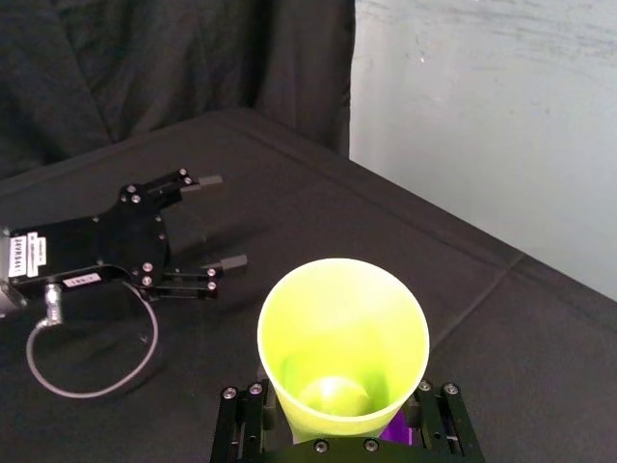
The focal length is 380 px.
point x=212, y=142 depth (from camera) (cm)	64.1
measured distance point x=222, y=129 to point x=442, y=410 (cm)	62.6
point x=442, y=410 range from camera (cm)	14.7
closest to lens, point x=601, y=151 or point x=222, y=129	point x=601, y=151
